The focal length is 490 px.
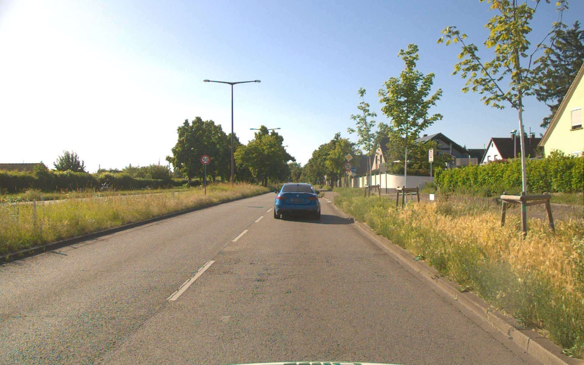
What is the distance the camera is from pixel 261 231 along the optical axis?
49.0 ft

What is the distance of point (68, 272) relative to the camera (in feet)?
26.3

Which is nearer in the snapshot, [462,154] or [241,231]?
[241,231]

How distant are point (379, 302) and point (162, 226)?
11531 mm

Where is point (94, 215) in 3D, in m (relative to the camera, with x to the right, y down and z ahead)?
(-5.88, 1.01, 14.29)

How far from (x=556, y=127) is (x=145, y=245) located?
1180 inches

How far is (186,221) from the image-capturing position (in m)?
18.2

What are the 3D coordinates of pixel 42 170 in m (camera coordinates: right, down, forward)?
(-28.41, -1.01, 54.84)

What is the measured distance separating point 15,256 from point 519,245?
344 inches

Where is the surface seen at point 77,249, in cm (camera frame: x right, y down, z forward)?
(-480, 146, 1073)

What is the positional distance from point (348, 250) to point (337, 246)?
25.5 inches

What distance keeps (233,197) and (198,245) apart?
92.5 feet

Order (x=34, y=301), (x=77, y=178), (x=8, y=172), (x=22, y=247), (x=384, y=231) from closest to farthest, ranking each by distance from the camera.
(x=34, y=301) < (x=22, y=247) < (x=384, y=231) < (x=8, y=172) < (x=77, y=178)

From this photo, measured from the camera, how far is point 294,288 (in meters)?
7.07

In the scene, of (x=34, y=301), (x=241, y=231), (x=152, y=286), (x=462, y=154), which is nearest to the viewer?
(x=34, y=301)

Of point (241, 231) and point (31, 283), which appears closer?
point (31, 283)

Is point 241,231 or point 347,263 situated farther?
point 241,231

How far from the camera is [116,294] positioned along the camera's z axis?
657 cm

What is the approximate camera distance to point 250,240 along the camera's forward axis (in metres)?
12.6

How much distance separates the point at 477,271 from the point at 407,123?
38.2 feet

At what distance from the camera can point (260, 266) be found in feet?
29.1

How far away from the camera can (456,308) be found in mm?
6169

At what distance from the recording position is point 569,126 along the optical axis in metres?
31.4
